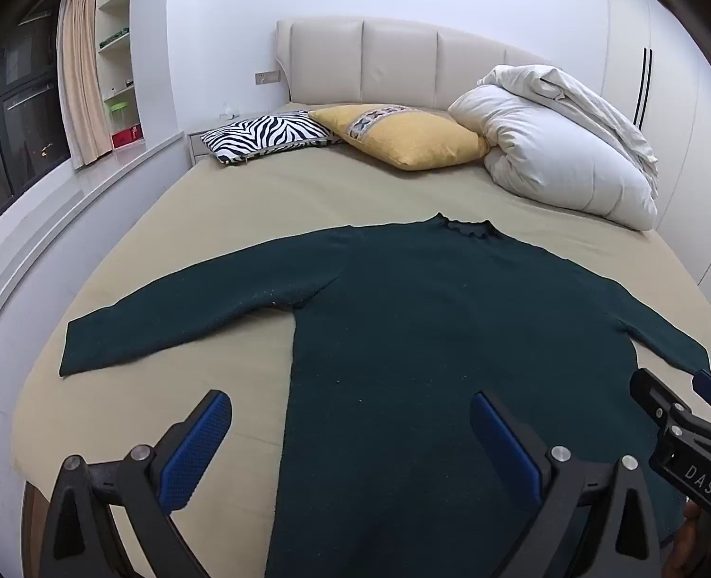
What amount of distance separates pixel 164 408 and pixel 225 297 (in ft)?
0.46

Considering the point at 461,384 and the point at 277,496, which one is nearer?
the point at 277,496

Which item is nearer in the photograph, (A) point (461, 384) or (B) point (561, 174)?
(A) point (461, 384)

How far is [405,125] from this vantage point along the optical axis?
62.5cm

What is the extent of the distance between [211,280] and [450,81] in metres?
1.75

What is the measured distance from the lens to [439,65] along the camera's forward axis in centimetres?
127.9

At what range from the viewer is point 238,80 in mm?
1602

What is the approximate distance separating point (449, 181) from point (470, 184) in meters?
0.05

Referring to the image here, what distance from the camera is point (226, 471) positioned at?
18.2cm

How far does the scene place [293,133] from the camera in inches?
27.68

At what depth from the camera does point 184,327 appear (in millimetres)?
274

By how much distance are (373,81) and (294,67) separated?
0.56 m

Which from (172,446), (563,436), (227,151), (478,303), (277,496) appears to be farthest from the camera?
(227,151)

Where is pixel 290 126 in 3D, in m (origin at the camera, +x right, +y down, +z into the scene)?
(-0.179, -0.458, 0.703)

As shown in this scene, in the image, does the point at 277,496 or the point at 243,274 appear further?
the point at 243,274

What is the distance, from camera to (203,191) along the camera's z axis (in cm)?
54.1

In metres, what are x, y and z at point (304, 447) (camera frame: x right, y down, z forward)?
(-0.039, 0.123, 0.199)

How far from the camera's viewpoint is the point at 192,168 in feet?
2.16

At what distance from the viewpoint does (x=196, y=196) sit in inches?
20.68

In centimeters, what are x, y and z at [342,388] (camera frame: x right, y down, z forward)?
(-1.1, 8.6, 23.8)

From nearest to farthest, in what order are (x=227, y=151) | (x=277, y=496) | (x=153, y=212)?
(x=277, y=496) < (x=153, y=212) < (x=227, y=151)

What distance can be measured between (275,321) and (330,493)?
18.5cm

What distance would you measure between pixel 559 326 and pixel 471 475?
0.787 ft
